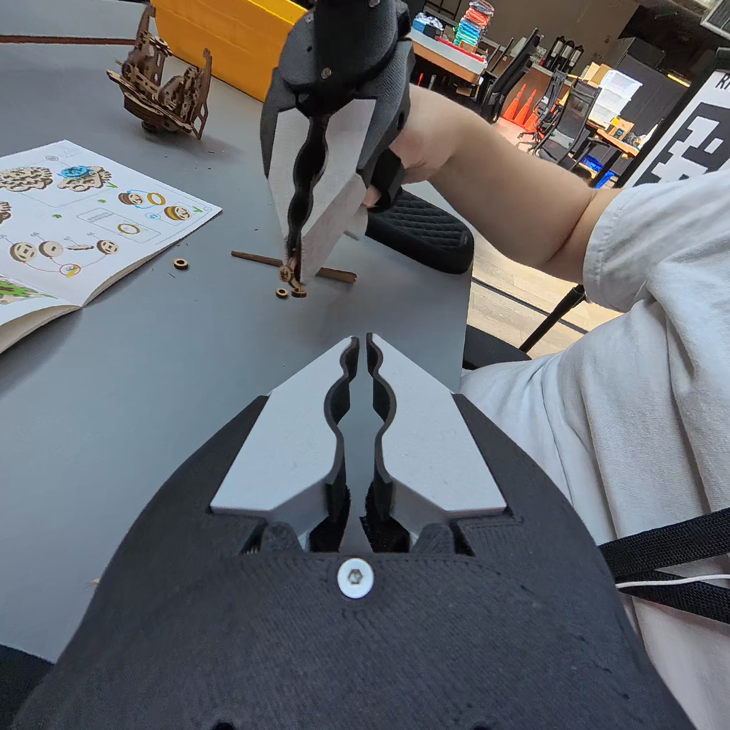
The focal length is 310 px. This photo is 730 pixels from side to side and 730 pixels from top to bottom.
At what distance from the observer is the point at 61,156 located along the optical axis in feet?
0.83

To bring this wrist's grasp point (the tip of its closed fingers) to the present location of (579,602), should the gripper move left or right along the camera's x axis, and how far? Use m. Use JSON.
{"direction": "right", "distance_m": 0.036}

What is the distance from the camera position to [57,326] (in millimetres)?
169

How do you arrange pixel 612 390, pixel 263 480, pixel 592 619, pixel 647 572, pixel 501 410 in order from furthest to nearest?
pixel 501 410 > pixel 612 390 > pixel 647 572 > pixel 263 480 > pixel 592 619

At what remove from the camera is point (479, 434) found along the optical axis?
3.21 inches

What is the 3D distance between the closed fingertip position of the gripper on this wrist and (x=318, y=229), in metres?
0.07

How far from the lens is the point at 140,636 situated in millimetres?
44

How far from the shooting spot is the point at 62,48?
37.5 centimetres

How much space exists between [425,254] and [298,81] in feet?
0.64

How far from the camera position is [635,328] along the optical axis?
0.733 feet

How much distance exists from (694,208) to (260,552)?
1.201ft

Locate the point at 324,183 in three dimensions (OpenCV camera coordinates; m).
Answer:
(-0.022, -0.099, 0.167)

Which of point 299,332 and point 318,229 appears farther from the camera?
point 299,332

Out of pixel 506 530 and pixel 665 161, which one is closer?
pixel 506 530

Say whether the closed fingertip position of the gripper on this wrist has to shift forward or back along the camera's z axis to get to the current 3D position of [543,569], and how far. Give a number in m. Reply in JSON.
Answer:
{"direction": "back", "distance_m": 0.098}

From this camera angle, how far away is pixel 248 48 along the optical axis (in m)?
0.44

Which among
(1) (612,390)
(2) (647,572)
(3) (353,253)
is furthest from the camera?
(3) (353,253)

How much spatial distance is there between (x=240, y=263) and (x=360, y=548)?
221 mm

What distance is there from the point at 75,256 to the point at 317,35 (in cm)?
19.7

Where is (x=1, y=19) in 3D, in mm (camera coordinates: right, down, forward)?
(-439, -417, 370)

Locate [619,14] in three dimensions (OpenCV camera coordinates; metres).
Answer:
(3.952, -5.437, 4.748)

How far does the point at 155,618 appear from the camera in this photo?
4.6cm

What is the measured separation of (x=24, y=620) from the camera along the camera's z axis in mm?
104

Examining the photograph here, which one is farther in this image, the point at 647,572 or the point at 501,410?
the point at 501,410

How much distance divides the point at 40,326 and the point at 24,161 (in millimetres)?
182

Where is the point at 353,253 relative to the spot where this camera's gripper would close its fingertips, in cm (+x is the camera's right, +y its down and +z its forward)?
(-1.1, -9.9, 15.8)

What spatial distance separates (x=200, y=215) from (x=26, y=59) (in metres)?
0.31
